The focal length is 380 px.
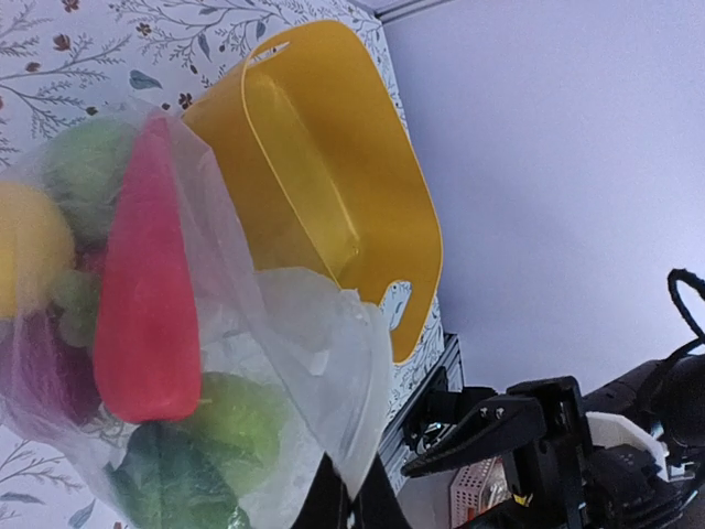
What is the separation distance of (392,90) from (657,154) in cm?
52.3

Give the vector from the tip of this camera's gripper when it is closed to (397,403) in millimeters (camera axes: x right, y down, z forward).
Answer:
(78, 182, 483)

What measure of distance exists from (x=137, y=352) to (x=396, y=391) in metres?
0.471

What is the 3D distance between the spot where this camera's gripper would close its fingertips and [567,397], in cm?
14.4

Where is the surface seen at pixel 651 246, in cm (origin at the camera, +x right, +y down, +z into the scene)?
(57.8, -2.6, 55.8)

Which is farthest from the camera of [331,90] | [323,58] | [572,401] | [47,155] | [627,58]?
[627,58]

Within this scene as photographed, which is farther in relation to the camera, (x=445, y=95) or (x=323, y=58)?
(x=445, y=95)

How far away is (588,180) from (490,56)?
0.305 m

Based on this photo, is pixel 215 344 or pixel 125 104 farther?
pixel 125 104

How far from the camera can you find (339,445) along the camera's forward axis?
79 millimetres

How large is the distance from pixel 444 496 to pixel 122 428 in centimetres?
80.5

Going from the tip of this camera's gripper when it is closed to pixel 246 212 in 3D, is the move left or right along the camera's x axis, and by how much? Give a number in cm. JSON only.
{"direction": "left", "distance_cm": 6.9}

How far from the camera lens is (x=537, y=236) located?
0.682 metres

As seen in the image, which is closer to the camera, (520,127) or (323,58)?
(323,58)

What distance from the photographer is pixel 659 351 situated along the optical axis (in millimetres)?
584

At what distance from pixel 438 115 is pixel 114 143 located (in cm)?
64.0

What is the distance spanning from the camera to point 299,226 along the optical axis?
0.235 meters

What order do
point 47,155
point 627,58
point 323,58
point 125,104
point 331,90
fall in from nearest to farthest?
point 47,155 < point 125,104 < point 323,58 < point 331,90 < point 627,58

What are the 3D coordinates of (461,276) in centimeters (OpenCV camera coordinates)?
(24.2, 3.5, 78.9)

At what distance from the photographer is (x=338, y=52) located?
340 mm

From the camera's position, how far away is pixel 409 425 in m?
0.604

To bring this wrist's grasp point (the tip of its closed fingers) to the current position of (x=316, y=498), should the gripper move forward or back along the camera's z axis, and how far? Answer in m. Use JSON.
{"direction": "back", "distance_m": 0.029}

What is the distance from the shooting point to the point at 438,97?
70.6cm

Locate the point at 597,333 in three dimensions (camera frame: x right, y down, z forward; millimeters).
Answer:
(518, 153, 656)

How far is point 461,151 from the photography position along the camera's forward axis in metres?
0.717

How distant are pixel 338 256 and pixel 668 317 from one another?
0.675 meters

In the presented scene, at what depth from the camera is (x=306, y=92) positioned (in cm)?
38.6
